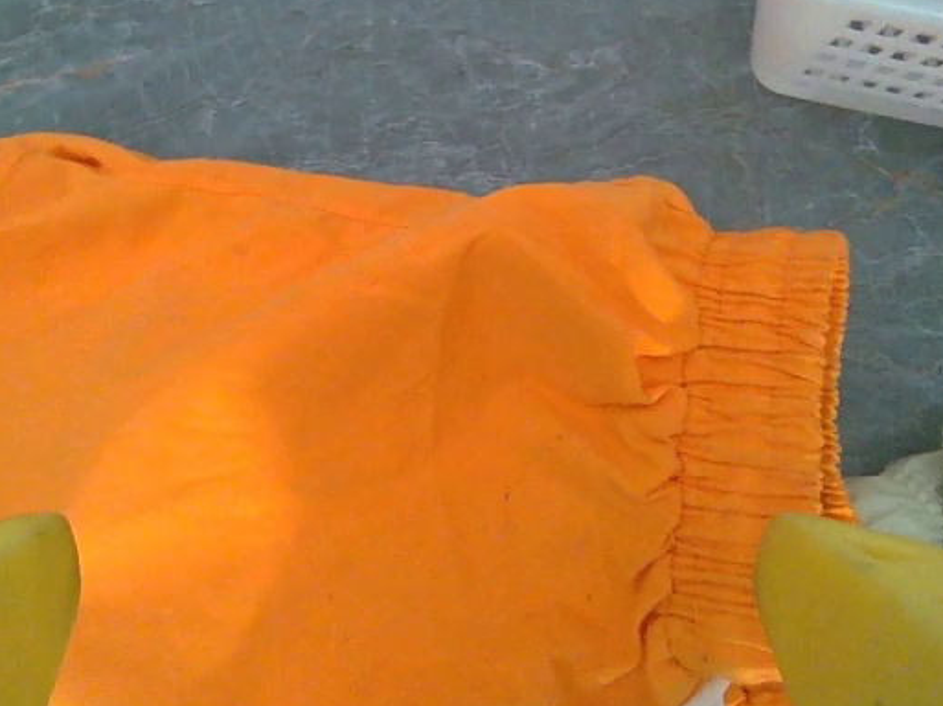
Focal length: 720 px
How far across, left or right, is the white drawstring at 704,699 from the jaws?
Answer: 8.4 cm right
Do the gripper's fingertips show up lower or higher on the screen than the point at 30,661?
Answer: higher
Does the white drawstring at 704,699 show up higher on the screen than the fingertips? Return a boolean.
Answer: false
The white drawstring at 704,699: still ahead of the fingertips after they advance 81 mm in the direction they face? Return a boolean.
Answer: false
